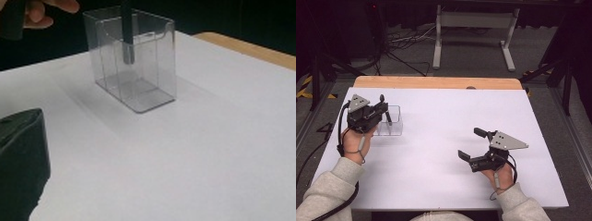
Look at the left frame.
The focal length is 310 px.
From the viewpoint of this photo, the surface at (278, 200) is twenty-four centimetres away.
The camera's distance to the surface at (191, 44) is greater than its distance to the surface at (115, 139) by twenty-six centimetres.
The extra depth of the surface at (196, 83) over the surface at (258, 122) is ten centimetres.
